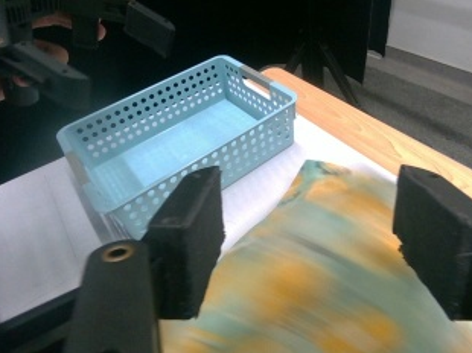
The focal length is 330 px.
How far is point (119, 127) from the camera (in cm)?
52.6
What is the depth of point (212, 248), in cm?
8.7
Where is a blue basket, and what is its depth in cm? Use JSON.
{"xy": [212, 117], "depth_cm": 58.9}
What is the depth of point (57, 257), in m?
0.421
